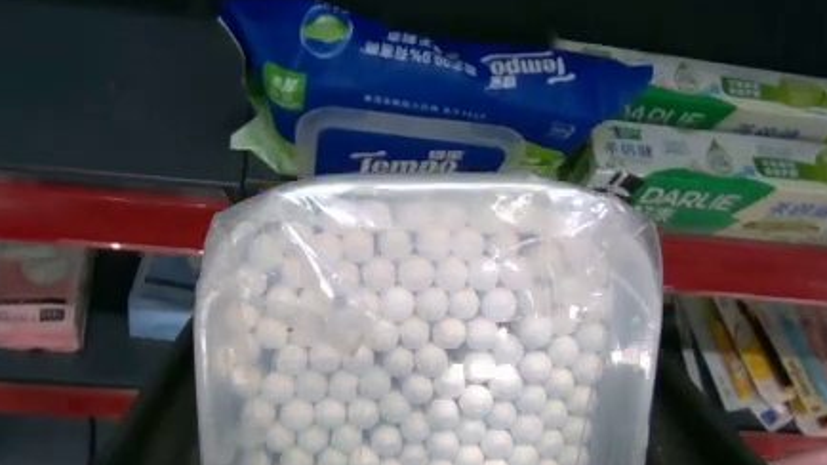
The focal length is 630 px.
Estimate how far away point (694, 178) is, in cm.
34.9
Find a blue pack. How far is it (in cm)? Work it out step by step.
Position in the image: (382, 100)
Opposite edges: (250, 84), (646, 84)
Size in the image = 646 - 250 = 396 px
Actual size ≈ 18.6 cm
Depth = focal length · actual size / size in the image = 630 · 18.6 / 396 = 29.6 cm
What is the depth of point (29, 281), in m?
0.726
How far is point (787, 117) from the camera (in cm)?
37.8
